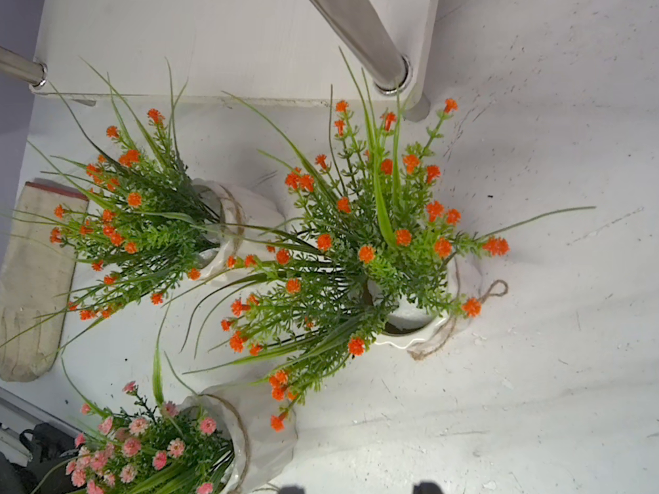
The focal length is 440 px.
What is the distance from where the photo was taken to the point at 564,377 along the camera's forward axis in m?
0.313

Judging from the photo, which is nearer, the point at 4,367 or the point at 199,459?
the point at 199,459

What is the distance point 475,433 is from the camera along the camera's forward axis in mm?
338

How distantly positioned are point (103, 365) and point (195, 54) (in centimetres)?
35.5

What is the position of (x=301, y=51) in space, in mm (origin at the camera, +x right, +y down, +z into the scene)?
(-22, -154, 378)

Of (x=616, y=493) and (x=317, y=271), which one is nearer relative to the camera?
(x=317, y=271)

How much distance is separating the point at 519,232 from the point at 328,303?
0.579 feet

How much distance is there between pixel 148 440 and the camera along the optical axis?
11.94 inches

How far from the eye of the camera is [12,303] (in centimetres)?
61.9

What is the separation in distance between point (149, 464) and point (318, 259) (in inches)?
7.26

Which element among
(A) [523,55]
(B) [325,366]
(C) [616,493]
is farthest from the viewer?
(A) [523,55]

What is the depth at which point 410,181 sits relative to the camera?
232 mm

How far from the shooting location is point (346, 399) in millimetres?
393

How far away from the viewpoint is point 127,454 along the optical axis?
0.279m

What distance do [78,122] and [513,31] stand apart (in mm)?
558

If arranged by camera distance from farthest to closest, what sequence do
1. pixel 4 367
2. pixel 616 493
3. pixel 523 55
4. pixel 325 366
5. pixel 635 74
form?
pixel 4 367, pixel 523 55, pixel 635 74, pixel 616 493, pixel 325 366

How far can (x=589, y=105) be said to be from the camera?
12.84 inches

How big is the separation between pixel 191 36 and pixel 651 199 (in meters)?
0.420

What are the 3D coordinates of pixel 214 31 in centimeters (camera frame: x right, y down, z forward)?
(-10.7, -19.0, 42.9)

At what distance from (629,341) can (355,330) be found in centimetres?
20.7

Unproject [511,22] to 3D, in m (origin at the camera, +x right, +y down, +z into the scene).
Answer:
(0.152, -0.173, 0.361)

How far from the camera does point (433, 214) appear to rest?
0.211 meters

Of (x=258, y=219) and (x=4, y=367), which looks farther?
(x=4, y=367)
